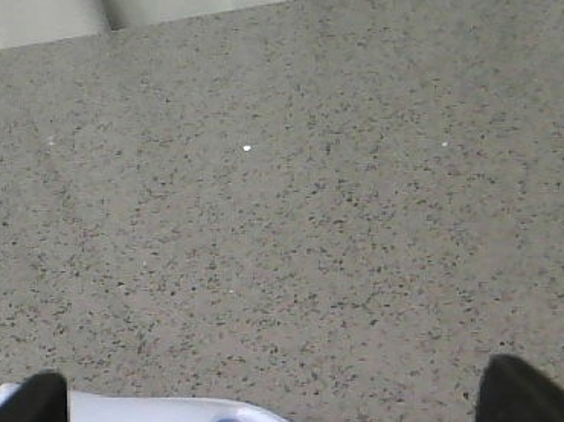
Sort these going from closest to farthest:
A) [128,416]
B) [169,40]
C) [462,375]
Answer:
[128,416] < [462,375] < [169,40]

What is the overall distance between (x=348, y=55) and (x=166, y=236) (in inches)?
7.30

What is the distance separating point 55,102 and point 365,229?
0.262m

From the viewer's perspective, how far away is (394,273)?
35.4cm

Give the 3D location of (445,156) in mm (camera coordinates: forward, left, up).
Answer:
(409, -89, 30)

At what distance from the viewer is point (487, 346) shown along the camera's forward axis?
0.316m

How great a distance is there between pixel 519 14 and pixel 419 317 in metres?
0.257

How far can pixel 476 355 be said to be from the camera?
0.314 m

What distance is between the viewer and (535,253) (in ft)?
1.141

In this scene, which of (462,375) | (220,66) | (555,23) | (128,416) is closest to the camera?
(128,416)

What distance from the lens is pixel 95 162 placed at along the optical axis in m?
0.465

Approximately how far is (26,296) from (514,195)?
0.256 meters

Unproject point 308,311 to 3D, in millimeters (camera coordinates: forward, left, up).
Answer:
(347, -12, -47)

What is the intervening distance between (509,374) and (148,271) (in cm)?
29.8

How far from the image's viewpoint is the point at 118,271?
390 mm

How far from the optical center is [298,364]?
327 mm

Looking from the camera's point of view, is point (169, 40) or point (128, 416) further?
point (169, 40)

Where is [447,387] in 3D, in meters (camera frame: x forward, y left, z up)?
(0.305, -0.067, -0.072)

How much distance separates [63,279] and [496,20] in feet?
1.049

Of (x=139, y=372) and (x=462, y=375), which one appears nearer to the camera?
(x=462, y=375)

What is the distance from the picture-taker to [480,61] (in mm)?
465

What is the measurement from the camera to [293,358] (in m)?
0.329

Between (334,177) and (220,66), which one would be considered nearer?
(334,177)
